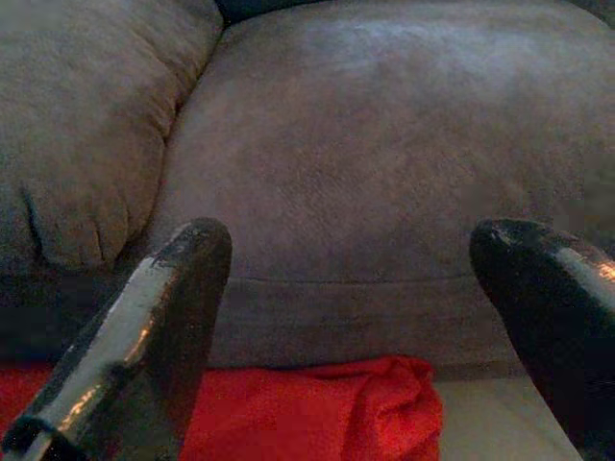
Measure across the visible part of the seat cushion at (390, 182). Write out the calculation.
Physical span ≈ 34.3 cm
Edges: (163, 179), (583, 186)
Apparent span = √((583 - 163)² + (186 - 179)²) = 420 px
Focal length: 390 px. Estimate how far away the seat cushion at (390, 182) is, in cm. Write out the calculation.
Distance from the camera = focal length · physical span / apparent span = 390 · 34.3 / 420 = 31.8 cm
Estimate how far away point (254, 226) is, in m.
0.307
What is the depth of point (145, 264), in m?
0.070
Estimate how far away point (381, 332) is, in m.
0.330
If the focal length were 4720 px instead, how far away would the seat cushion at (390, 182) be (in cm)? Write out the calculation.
Distance from the camera = focal length · physical span / apparent span = 4720 · 34.3 / 420 = 385.5 cm
